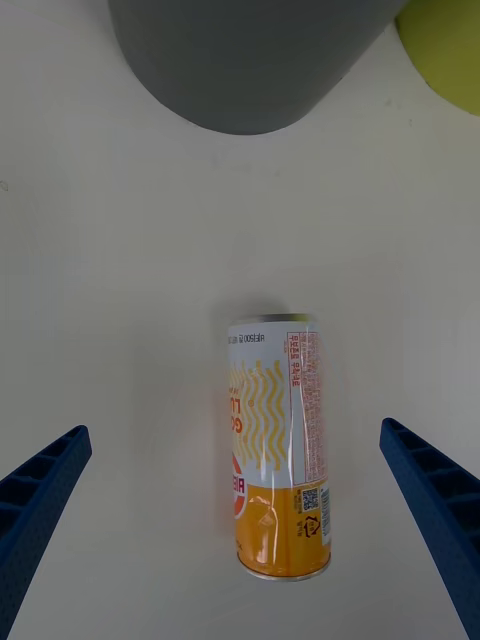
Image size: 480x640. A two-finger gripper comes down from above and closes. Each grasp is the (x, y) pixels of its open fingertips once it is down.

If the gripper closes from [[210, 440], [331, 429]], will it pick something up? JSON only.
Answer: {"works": true}

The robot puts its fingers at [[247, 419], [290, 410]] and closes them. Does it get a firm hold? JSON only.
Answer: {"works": false, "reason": "too_narrow"}

